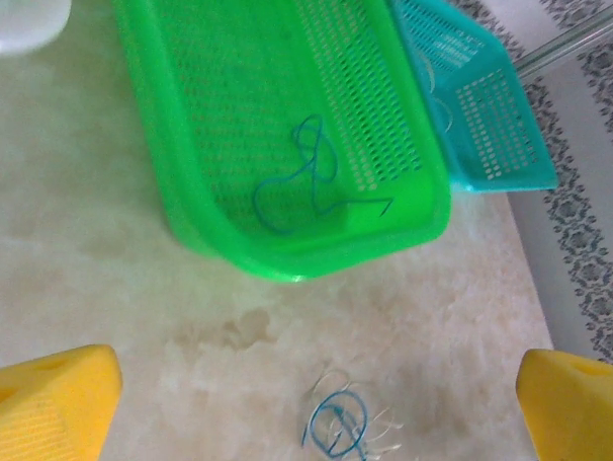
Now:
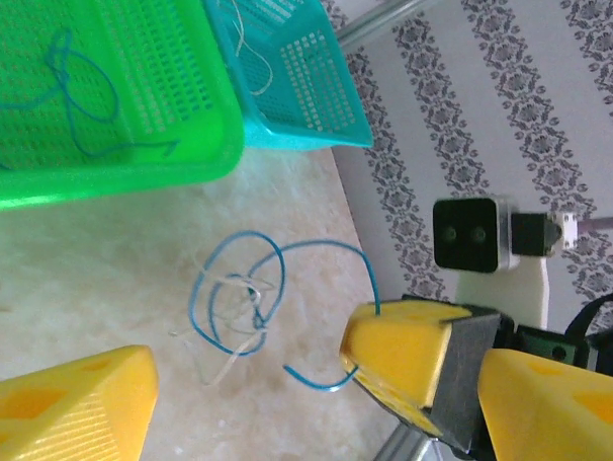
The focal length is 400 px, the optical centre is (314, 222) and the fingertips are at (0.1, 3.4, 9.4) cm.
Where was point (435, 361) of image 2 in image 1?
out of view
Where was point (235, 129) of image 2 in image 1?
[443, 190]
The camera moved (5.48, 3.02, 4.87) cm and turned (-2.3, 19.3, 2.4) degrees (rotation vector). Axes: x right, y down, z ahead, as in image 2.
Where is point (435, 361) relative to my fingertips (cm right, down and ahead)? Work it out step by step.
In image 1: out of view, so can't triangulate
Estimated depth ≈ 15.3 cm
Right of the camera = (x - centre x) * depth / focal length = (435 - 314) * 15.3 / 400 = 4.6 cm
Down from the camera = (y - centre y) * depth / focal length = (361 - 222) * 15.3 / 400 = 5.3 cm
Offset = (right, down, depth) - fingertips = (4.6, 5.3, 15.3) - (0.1, 3.4, 9.4) = (4.5, 1.9, 5.9) cm
If I closed now, would that point be between the fingertips? no
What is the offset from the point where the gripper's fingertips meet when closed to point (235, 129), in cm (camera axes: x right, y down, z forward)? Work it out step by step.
In image 1: (443, 190)
Lens distortion: small
Without the rotation = (443, 190) rotated by (2.3, -19.3, -2.4) degrees = (303, 173)
Parallax in x = 303 - 235 = 68 px
Pixels from centre = 303 - 314 = -11 px
Depth = (focal length * move right - pixels from centre * move ahead) / parallax = (400 * 5.48 - (-11) * 4.87) / 68 = (2192 - (-53.57)) / 68 = 2245.57 / 68 = 33.0 cm
Right of the camera = (x - centre x) * depth / focal length = (235 - 314) * 33.0 / 400 = -6.5 cm
Down from the camera = (y - centre y) * depth / focal length = (129 - 222) * 33.0 / 400 = -7.7 cm
Offset = (right, down, depth) - fingertips = (-6.5, -7.7, 33.0) - (0.1, 3.4, 9.4) = (-6.6, -11.1, 23.6) cm
If I closed now, would that point be between the fingertips? no
